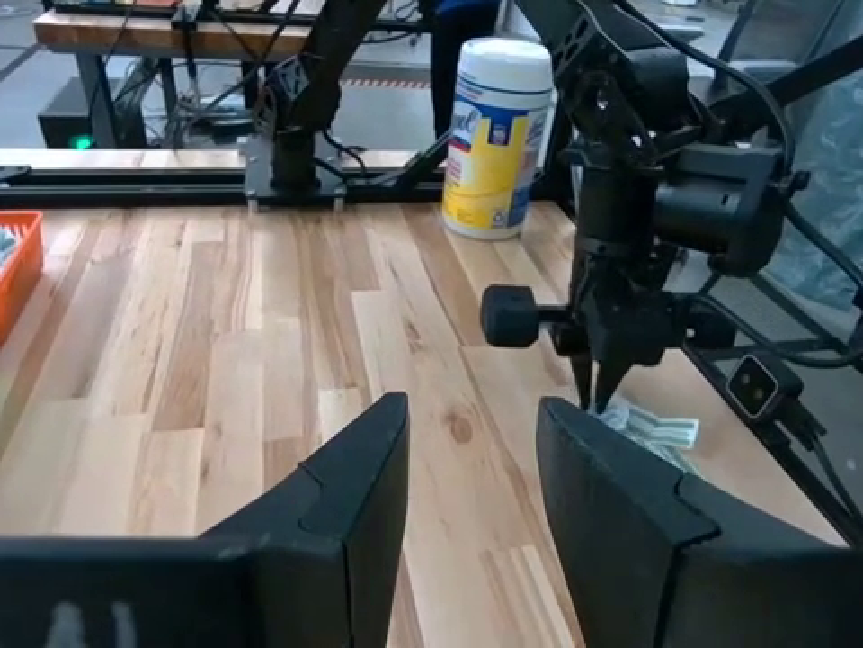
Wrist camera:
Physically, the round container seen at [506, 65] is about 21.8 centimeters in length.
